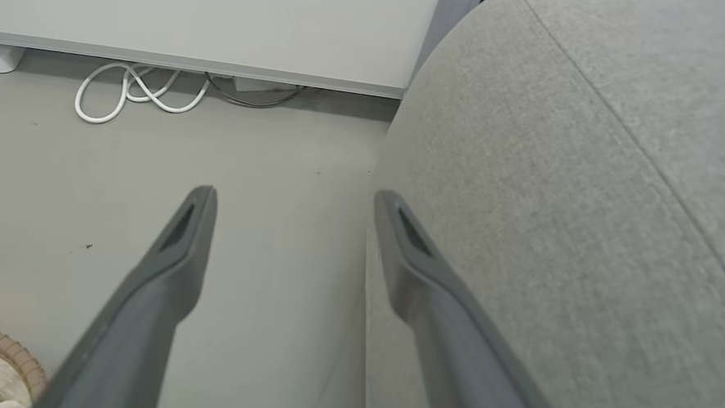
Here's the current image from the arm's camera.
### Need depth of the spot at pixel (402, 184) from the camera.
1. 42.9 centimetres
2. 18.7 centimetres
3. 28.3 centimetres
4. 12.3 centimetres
3. 28.3 centimetres

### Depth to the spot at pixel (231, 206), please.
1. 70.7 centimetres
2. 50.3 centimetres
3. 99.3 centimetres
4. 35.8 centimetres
2. 50.3 centimetres

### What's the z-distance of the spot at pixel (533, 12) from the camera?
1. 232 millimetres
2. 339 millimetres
1. 232 millimetres

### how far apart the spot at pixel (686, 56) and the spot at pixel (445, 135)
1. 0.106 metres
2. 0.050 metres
1. 0.106 metres

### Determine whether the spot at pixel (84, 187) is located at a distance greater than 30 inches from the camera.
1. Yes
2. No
2. No

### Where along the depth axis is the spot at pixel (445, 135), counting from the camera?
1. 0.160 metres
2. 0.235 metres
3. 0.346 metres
2. 0.235 metres

